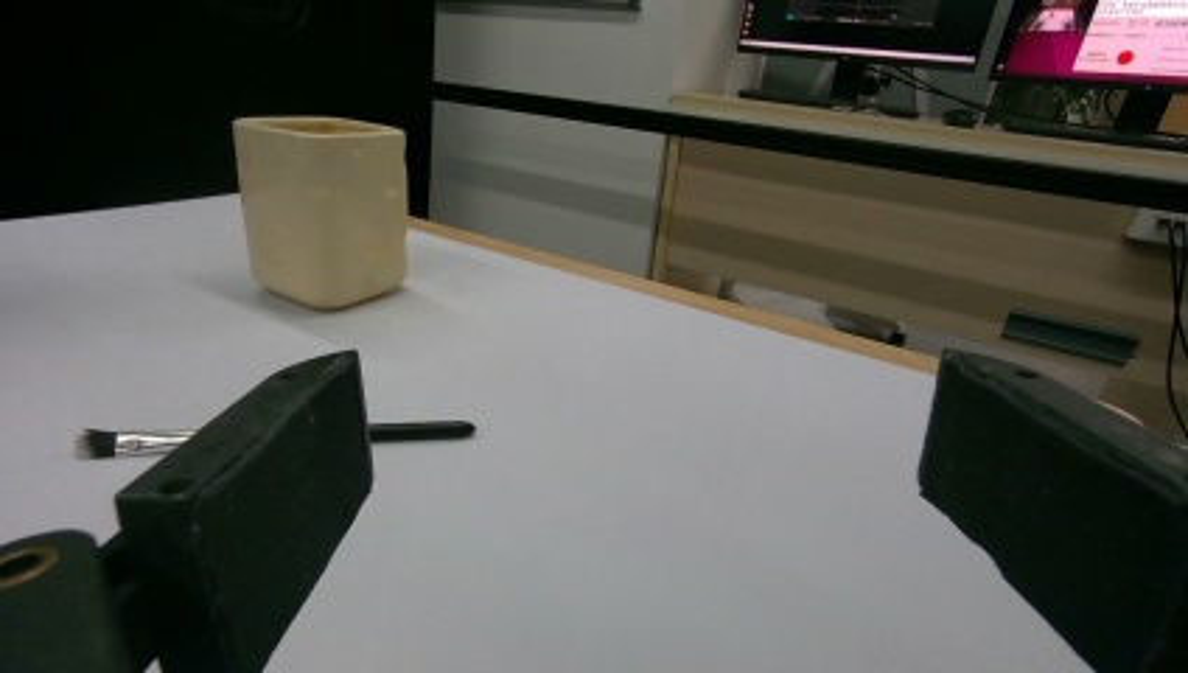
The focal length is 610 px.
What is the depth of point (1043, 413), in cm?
7.3
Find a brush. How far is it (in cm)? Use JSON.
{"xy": [102, 441], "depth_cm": 23.9}
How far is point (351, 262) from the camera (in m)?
0.38
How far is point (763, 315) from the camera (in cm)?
49.8
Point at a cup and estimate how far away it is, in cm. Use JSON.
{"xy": [320, 164], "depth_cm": 34.5}
